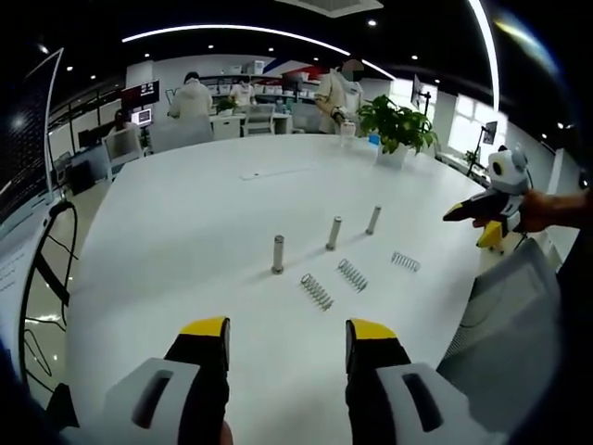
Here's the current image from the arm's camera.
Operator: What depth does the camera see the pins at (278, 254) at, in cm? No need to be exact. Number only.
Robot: 25
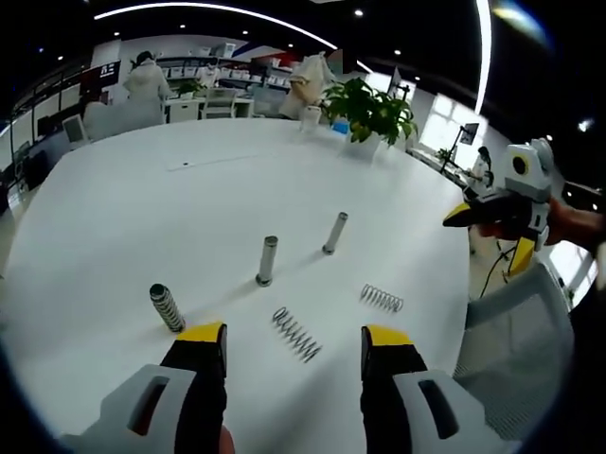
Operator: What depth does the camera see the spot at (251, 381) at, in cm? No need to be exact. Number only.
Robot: 12
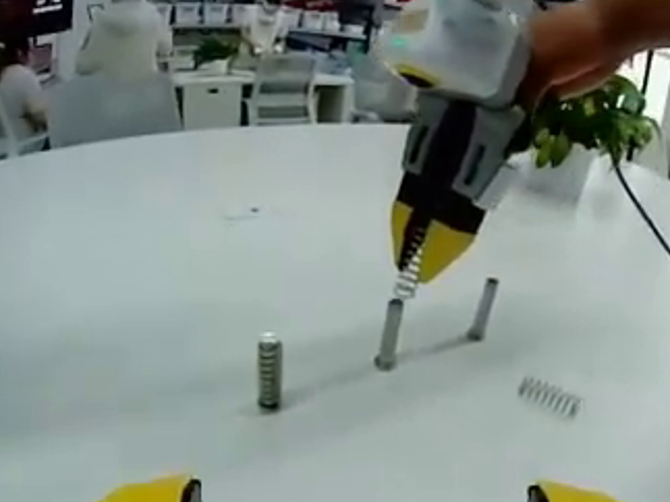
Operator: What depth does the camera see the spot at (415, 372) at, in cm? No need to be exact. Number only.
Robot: 33
